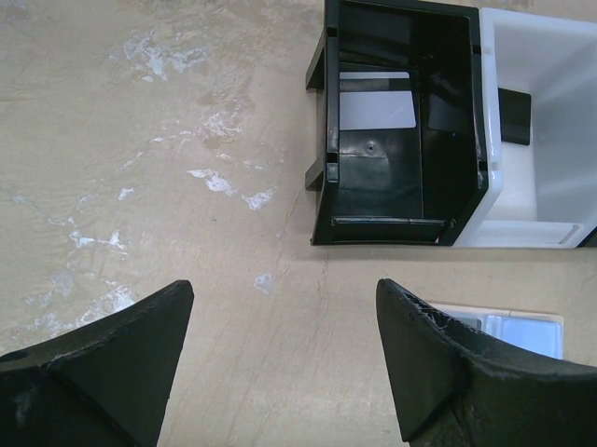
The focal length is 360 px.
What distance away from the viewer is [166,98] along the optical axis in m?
0.303

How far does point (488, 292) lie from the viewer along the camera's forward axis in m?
0.336

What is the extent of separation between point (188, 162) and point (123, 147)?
0.174ft

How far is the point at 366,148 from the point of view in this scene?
327 mm

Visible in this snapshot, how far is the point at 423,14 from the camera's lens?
26.9 cm

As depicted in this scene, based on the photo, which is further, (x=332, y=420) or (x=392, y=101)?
(x=392, y=101)

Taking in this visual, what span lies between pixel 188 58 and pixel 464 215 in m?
0.262

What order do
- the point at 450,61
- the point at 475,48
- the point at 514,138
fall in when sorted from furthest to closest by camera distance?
the point at 514,138
the point at 450,61
the point at 475,48

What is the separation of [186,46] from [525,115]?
1.076 feet

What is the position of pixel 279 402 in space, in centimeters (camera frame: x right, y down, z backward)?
(-2.0, 14.4, -29.6)

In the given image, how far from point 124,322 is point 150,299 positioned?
0.022 meters

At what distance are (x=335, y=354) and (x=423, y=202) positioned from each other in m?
0.156

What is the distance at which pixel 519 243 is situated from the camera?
1.019 ft

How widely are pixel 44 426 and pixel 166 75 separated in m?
0.301

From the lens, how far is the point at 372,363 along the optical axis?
31.2 centimetres

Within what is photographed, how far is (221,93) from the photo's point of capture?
0.312 meters

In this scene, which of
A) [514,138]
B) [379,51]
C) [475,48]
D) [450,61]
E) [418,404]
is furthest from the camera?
[514,138]

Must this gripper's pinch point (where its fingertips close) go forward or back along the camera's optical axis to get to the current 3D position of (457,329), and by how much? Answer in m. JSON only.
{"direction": "back", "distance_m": 0.057}

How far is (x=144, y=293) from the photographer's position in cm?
28.6

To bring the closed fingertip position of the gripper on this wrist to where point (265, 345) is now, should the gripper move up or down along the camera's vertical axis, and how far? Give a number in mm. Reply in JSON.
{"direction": "down", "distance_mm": 73}

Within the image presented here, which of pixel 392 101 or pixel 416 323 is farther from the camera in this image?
pixel 392 101

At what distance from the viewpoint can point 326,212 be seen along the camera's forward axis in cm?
25.6

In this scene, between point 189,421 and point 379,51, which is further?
point 379,51

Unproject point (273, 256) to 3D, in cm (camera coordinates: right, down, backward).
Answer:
(-2.5, 2.5, -30.6)

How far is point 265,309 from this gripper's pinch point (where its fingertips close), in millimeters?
160

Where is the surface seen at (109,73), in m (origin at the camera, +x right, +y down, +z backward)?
(-0.160, -0.127, -0.297)

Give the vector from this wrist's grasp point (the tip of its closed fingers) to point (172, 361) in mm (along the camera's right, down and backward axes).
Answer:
(-36, 21, 26)
